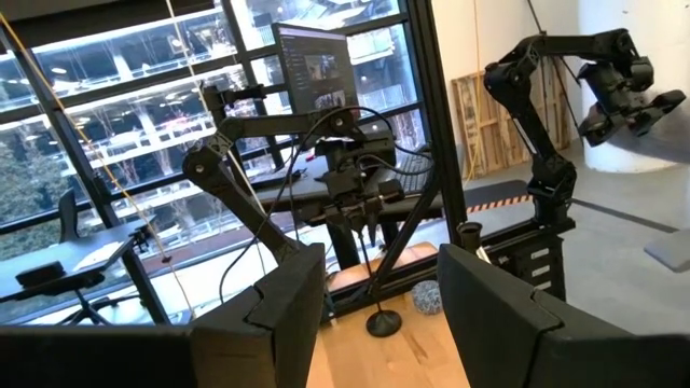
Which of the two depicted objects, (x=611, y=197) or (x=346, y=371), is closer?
(x=346, y=371)

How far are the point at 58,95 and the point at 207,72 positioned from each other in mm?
1228

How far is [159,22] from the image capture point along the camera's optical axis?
2.991 m

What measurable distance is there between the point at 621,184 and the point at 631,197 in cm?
29.8

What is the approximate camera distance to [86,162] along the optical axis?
9.993 ft

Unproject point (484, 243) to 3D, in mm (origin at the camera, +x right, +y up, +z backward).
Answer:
(321, -108, -819)

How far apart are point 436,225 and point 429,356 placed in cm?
49.9

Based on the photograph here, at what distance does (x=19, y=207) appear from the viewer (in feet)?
9.893

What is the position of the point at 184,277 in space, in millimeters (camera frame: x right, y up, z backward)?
(-1455, -715, -3092)

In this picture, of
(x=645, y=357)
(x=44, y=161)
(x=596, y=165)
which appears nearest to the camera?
(x=645, y=357)

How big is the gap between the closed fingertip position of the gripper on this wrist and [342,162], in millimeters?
546

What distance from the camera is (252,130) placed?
615mm

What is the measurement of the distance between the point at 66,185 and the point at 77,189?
0.286 ft

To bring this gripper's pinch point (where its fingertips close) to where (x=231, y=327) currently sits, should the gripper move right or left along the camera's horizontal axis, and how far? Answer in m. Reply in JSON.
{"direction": "left", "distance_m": 0.029}

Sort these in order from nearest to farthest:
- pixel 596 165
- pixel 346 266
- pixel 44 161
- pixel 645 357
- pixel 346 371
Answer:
pixel 645 357, pixel 346 371, pixel 346 266, pixel 44 161, pixel 596 165

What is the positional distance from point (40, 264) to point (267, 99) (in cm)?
158.5

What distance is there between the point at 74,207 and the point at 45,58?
4.075ft

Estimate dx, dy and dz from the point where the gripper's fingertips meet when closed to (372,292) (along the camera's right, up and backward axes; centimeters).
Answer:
(4.1, -18.3, -63.0)

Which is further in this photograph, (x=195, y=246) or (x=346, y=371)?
(x=195, y=246)

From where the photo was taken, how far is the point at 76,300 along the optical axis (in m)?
3.031

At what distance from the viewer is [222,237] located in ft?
11.345

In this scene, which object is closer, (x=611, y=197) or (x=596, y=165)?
(x=611, y=197)

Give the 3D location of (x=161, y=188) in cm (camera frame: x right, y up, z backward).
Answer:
(-178.3, 8.8, -330.7)

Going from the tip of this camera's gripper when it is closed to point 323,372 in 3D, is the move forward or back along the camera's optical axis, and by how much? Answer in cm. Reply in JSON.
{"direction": "forward", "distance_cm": 48.9}

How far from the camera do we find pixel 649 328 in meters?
1.540

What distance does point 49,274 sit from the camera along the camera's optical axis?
5.389ft

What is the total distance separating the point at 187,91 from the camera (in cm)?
316.9
